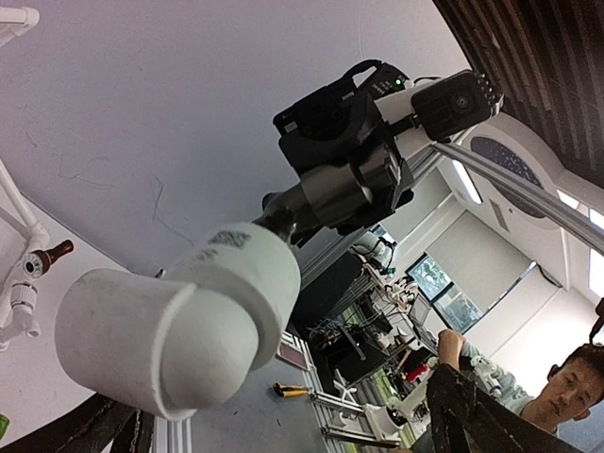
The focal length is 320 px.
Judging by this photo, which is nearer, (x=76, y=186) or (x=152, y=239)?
(x=76, y=186)

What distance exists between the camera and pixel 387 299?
2836mm

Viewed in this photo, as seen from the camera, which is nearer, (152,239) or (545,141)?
(152,239)

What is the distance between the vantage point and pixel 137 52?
1.707ft

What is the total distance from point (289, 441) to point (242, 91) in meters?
0.79

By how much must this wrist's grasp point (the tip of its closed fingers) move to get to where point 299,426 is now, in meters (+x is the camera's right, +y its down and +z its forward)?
(0.015, 0.475, 0.618)

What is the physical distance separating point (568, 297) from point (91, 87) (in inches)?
209.70

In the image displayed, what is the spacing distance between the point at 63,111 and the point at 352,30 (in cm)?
63.3

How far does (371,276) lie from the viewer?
3.10 meters

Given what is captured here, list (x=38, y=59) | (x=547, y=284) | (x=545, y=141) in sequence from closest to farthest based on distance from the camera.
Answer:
1. (x=38, y=59)
2. (x=545, y=141)
3. (x=547, y=284)

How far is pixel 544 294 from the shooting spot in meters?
3.76

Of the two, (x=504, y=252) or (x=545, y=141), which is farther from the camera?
(x=504, y=252)

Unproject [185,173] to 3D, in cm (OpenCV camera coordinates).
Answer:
(-23.5, -10.4, 66.7)

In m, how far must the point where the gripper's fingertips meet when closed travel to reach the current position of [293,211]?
0.07

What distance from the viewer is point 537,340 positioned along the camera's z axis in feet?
11.17

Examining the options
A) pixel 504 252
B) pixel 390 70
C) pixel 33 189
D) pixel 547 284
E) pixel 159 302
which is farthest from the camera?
pixel 504 252

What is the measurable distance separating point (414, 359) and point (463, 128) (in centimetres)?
428.1

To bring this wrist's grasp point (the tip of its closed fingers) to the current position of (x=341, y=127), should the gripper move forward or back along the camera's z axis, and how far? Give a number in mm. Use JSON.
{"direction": "forward", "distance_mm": 96}

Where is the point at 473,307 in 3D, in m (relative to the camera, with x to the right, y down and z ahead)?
(2.970, 1.425, 4.623)

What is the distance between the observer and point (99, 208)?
0.64m

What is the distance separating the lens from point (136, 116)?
0.58 metres

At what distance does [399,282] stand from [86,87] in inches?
119.38

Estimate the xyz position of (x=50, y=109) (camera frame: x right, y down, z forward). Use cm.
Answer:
(-51.1, -23.5, 51.4)

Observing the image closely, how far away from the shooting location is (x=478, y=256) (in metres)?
4.76

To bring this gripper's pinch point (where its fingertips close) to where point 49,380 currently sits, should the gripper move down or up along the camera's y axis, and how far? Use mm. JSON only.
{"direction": "down", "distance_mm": 191}

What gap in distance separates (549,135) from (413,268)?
11.756 ft

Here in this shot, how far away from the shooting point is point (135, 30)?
49.8cm
